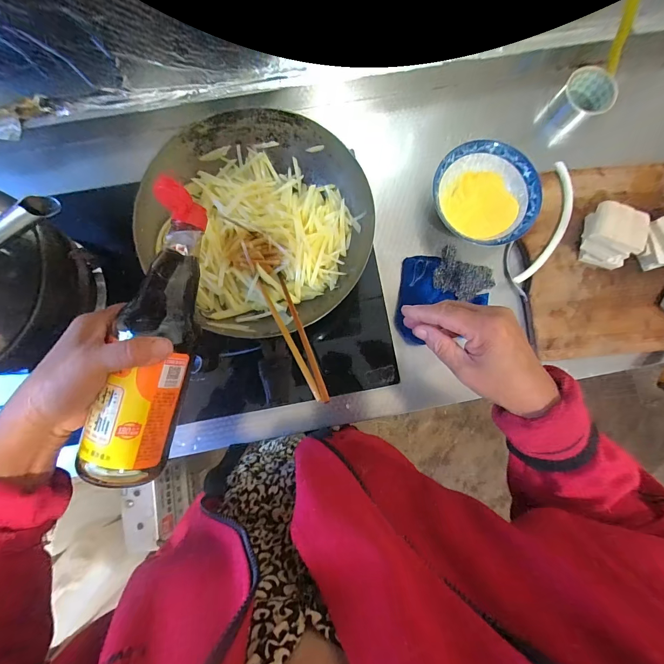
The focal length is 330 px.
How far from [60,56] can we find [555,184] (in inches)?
31.74

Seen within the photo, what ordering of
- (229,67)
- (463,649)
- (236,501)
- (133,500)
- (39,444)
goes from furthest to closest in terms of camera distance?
(133,500), (229,67), (236,501), (39,444), (463,649)

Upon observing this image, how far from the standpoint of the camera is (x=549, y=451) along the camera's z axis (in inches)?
11.04

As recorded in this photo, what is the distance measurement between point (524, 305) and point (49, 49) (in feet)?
2.687

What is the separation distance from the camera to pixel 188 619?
7.75 inches

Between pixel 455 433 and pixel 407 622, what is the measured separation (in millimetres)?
1174

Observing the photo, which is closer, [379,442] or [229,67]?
[379,442]

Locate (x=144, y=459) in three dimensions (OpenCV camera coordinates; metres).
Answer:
(-0.153, 0.104, 0.268)

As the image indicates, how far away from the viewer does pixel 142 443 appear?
0.870 ft

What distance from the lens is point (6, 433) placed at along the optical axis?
0.226m

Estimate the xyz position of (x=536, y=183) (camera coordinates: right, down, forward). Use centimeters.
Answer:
(34.3, -24.9, 54.8)

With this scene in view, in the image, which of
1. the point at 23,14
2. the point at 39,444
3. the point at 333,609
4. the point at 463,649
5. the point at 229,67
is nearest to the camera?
the point at 463,649

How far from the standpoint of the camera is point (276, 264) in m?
0.465

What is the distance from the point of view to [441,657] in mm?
155

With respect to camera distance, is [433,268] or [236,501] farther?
[433,268]

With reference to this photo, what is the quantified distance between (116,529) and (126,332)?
3.586 feet

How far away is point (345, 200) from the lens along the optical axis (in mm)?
478

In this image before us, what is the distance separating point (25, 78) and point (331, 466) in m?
0.709

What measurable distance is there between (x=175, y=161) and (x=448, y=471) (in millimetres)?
1335

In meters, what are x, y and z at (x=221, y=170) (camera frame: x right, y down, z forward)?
(-0.161, -0.235, 0.478)

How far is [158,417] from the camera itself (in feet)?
0.884

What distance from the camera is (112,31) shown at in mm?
457

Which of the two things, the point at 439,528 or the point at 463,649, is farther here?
the point at 439,528
